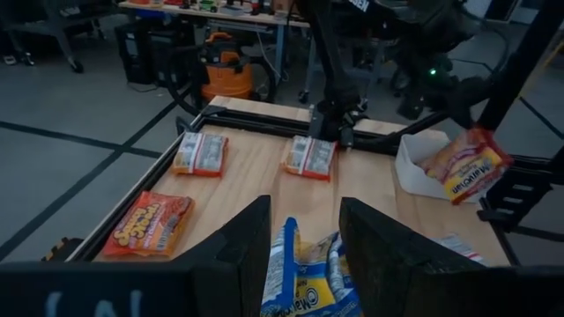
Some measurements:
- Camera-to-packet @ (463, 165) range? Use inches. Digits only.
= 23.5
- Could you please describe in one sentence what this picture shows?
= A view past dark gripper fingers shows several colourful snack packets on a wooden tabletop, with a robot arm holding another packet near a white container on the right.
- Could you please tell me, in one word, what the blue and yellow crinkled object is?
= Packet
- Compute the depth of pixel (166, 79) in camera coordinates. Use inches. Digits only.
= 106.0
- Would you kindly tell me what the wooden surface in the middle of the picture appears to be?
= It appears to be a tabletop.
- Pixel (396, 145) and pixel (351, 293): which one is nearer to the camera?
= pixel (351, 293)
- How far does the camera sit from pixel (333, 33)? Use inches. Digits only.
= 27.5
